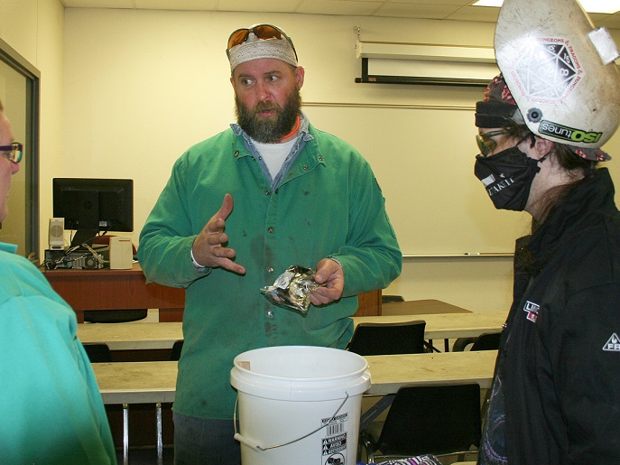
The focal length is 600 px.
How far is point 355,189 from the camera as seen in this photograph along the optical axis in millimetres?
1951

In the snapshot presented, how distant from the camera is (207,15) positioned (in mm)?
6066

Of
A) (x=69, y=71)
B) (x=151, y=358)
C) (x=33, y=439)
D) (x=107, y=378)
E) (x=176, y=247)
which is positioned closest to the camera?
(x=33, y=439)

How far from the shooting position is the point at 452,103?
6.61 m

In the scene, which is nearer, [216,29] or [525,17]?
[525,17]

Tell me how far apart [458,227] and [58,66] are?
14.7ft

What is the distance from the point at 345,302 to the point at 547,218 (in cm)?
86

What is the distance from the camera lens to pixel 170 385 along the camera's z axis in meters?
2.28

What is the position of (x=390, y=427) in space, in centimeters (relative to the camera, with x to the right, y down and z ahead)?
(33, 82, 257)

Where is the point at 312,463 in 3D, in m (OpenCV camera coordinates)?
(0.00, 0.46, 1.21)

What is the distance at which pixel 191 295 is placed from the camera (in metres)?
1.84

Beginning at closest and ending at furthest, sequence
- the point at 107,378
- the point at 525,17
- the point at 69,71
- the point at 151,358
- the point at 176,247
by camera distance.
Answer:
1. the point at 525,17
2. the point at 176,247
3. the point at 107,378
4. the point at 151,358
5. the point at 69,71

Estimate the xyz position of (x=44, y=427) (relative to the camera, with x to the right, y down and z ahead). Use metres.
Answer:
(-0.38, 0.28, 0.84)

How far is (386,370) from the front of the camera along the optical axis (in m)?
2.62

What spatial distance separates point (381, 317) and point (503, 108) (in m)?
3.05

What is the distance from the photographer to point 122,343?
300 centimetres

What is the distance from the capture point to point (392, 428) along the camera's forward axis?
257 centimetres

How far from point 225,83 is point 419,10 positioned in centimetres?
215

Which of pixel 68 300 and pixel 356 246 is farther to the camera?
pixel 68 300

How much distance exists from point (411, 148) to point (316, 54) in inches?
56.5

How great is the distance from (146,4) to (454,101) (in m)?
3.39

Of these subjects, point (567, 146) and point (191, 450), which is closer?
point (567, 146)

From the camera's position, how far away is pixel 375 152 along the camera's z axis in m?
6.46
